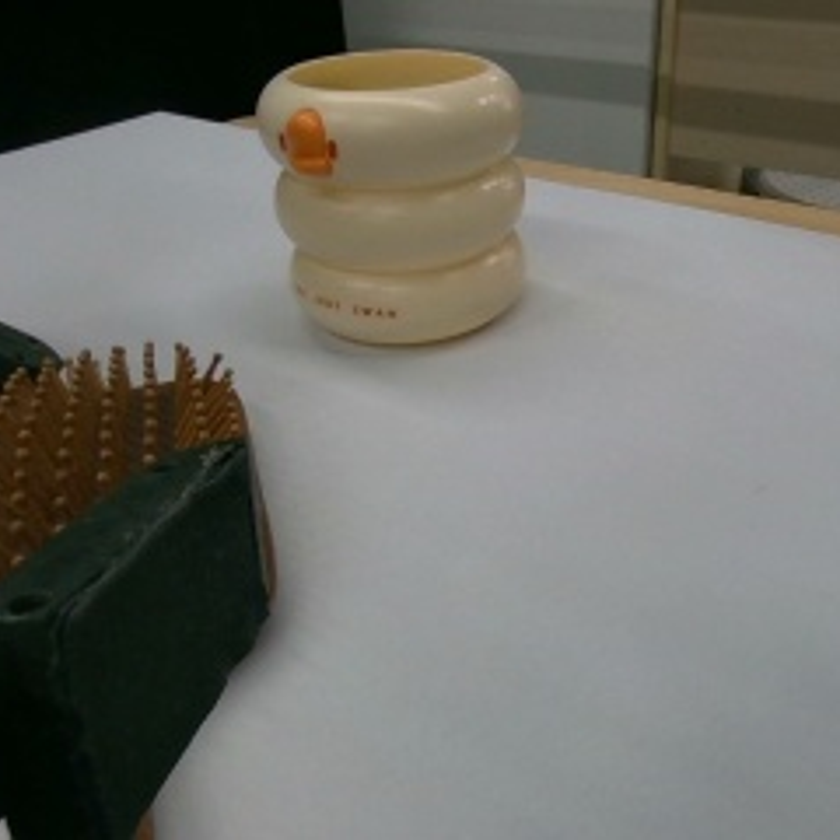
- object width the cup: 10 centimeters
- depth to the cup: 28 centimeters
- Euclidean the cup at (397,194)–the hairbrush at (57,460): 14 centimeters
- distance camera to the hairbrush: 21 centimeters
